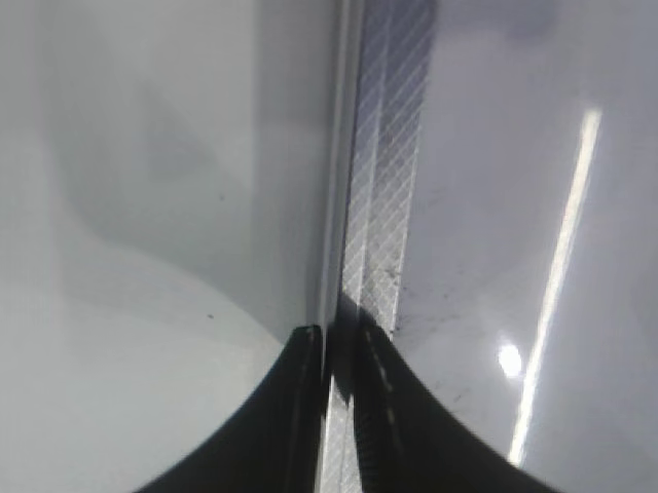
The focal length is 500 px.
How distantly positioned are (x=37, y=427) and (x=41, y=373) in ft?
0.053

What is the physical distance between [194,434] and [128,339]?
36 mm

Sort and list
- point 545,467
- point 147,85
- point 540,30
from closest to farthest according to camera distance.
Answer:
1. point 147,85
2. point 540,30
3. point 545,467

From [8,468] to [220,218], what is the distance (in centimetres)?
8.5

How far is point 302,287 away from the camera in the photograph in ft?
0.457

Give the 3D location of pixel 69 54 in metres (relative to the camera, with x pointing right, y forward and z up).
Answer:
(-0.053, 0.105, 0.036)

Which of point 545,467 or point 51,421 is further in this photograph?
point 545,467

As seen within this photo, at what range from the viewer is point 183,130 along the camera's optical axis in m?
0.116

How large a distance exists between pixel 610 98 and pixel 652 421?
0.136 metres

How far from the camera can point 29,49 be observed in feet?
0.335

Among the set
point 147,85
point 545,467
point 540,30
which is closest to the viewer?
point 147,85

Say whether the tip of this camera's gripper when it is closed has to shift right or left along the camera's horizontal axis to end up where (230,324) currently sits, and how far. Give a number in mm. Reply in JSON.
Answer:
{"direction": "left", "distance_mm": 29}

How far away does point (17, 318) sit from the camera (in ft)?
0.390

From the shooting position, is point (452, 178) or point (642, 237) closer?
point (452, 178)

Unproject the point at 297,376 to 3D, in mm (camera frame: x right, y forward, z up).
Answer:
(-6, 92, -27)

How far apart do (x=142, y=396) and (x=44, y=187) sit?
6.0cm

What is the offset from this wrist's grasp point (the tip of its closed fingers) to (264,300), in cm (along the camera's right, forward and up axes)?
(-2.0, 1.7, 1.6)

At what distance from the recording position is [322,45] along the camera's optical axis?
0.119 meters

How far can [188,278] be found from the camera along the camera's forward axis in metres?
0.128

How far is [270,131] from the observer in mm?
122

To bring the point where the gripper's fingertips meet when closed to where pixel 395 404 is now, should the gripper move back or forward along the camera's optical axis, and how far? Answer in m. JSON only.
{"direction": "back", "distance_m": 0.037}

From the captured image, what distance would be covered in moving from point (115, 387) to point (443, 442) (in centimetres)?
9.4

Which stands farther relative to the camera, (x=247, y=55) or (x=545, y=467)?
(x=545, y=467)

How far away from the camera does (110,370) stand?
13.0 centimetres

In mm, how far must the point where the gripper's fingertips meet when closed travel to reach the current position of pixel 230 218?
47

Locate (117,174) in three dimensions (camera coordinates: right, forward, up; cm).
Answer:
(-4.8, 11.5, 1.2)

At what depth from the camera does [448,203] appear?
0.124 meters
